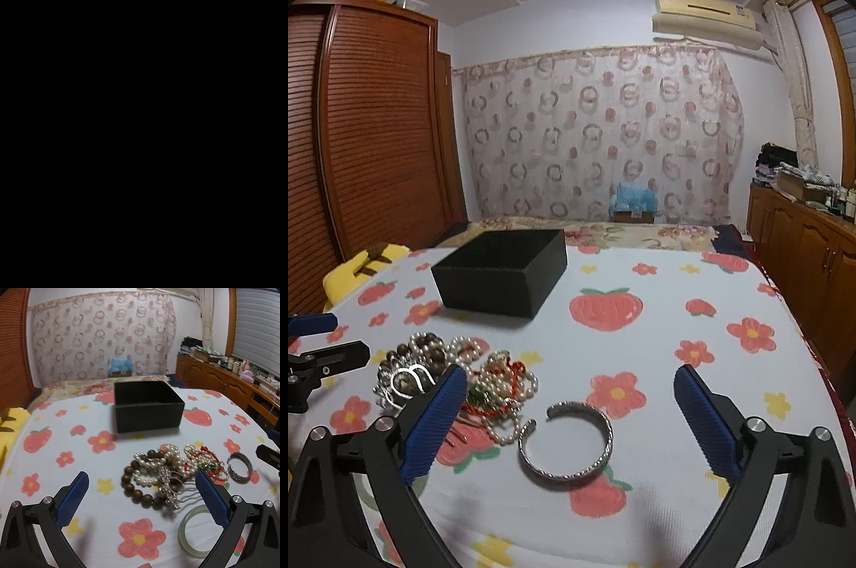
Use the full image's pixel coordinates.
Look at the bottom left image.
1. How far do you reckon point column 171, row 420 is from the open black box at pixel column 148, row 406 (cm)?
Approximately 6.1 cm.
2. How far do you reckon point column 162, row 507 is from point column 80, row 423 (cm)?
Approximately 23.1 cm.
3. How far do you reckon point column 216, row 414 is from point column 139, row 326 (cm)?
Approximately 202.7 cm.
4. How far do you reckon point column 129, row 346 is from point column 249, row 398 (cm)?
Approximately 179.7 cm.
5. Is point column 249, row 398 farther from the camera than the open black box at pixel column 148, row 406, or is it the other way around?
Point column 249, row 398.
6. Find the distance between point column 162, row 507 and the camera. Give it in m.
Approximately 0.143 m.
